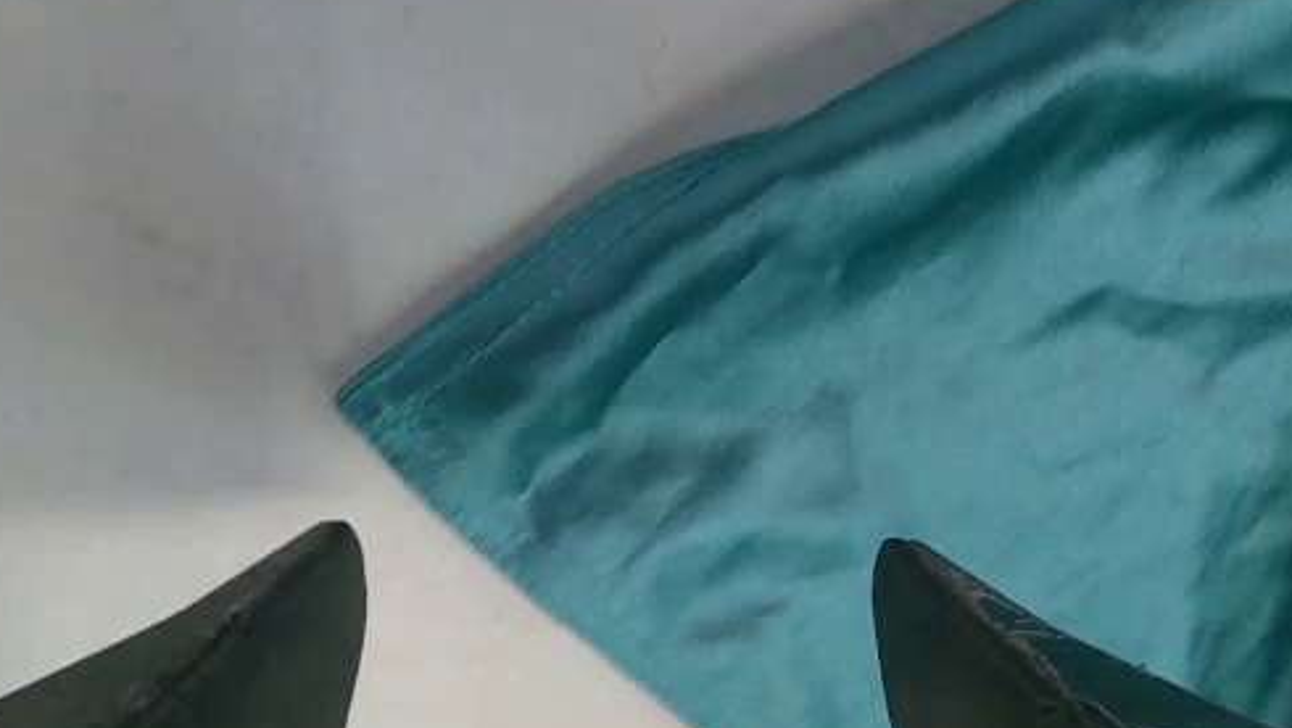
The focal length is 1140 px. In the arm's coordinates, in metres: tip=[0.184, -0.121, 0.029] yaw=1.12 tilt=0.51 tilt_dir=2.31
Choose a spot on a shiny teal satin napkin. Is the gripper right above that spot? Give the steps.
Shiny teal satin napkin: pixel (1201, 309)
Spot straight below the gripper: (578, 492)
Gap right in the picture ≈ 0.098 m
Gap up in the picture ≈ 0.022 m
Picture right, in the arm's axes = (cos(yaw), sin(yaw)) = (cos(1.12), sin(1.12)) = (0.436, 0.900)
Picture up, in the arm's axes = (-sin(yaw), cos(yaw)) = (-0.900, 0.436)
Move = gap right × picture right + gap up × picture up = 0.098 × (0.436, 0.900) + 0.022 × (-0.900, 0.436) = (0.023, 0.098) m
New position = tip + move = (0.184, -0.121) + (0.023, 0.098) = (0.207, -0.023) m
Length of the move = √(0.023² + 0.098²) = 0.101 m
Lined up (within 0.02 m)? 0.101 ≥ 0.02, so no
